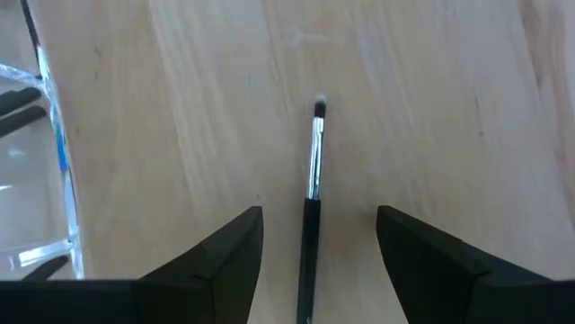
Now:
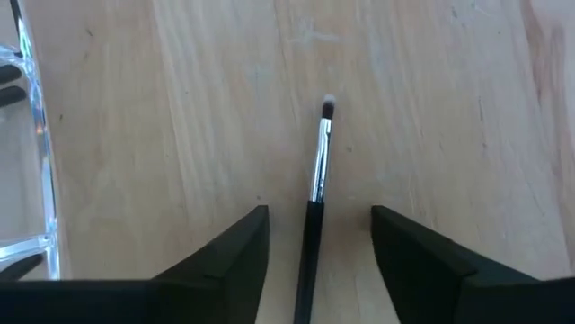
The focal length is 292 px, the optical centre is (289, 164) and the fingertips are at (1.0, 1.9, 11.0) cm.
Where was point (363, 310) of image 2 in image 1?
[363, 305]
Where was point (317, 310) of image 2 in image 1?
[322, 306]
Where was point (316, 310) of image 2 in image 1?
[321, 306]
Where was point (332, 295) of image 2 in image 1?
[335, 292]
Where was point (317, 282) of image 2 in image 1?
[317, 280]
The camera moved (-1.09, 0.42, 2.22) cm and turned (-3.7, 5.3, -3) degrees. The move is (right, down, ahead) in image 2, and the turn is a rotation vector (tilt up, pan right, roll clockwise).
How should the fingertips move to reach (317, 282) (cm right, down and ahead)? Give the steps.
Match in image 1: (317, 280)
Lens distortion: small
Without the rotation = (317, 280) rotated by (3.7, -5.3, 3) degrees = (284, 259)
Parallax in x = 284 - 317 = -33 px
Pixels from centre = 284 - 289 = -5 px
Depth = (focal length * move right - pixels from centre * move ahead) / parallax = (292 * (-1.09) - (-5) * 2.22) / (-33) = (-318.28 - (-11.1)) / (-33) = -307.18 / (-33) = 9.3 cm
Right of the camera = (x - centre x) * depth / focal length = (317 - 289) * 9.3 / 292 = 0.9 cm
Down from the camera = (y - centre y) * depth / focal length = (282 - 164) * 9.3 / 292 = 3.8 cm
From the fingertips = (right, down, depth) - fingertips = (0.9, 3.8, 9.3) - (1.0, 1.9, 11.0) = (-0.1, 1.9, -1.7) cm
Is that point where the fingertips would close? maybe
